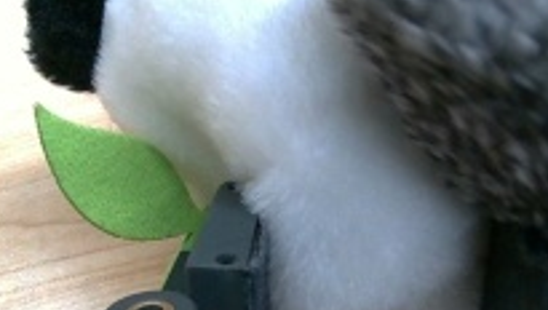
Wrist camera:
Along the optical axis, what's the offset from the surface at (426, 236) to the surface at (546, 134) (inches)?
-1.0 inches.
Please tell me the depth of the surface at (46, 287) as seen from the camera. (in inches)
Estimated at 5.8 inches.
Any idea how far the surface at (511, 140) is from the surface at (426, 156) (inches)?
My estimate is 0.8 inches.
